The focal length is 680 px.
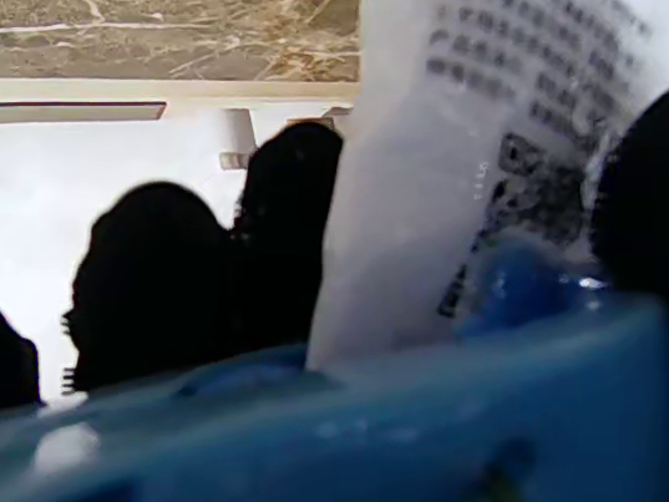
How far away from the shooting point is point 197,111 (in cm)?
71.5

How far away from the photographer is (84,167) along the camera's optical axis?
65.2 cm

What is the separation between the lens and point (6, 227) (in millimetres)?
594

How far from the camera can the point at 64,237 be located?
622 mm

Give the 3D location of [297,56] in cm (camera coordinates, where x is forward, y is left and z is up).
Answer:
(62.8, 3.6, 17.4)

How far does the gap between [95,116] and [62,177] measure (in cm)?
6.9

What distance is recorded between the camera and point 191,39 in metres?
0.55

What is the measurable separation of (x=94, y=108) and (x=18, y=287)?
18.1 cm

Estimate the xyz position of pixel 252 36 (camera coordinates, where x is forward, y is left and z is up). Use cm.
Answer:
(56.9, 6.9, 17.5)

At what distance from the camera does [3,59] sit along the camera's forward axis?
500mm

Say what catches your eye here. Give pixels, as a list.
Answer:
- packet (550, 82)

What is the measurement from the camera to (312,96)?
73.8 cm

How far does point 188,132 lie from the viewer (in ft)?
2.40
